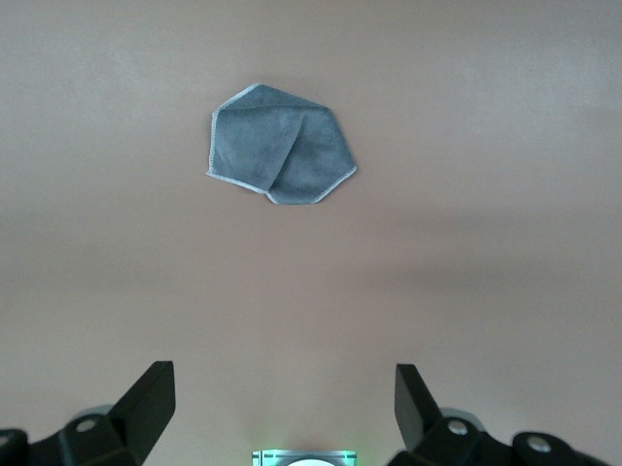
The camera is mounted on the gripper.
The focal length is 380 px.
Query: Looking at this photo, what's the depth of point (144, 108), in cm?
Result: 53.5
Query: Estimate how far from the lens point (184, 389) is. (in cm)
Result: 65.8
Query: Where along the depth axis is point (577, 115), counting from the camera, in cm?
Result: 54.4
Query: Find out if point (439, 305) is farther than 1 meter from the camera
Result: no
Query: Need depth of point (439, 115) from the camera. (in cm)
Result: 54.3
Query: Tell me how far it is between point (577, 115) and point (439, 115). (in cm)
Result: 20.3
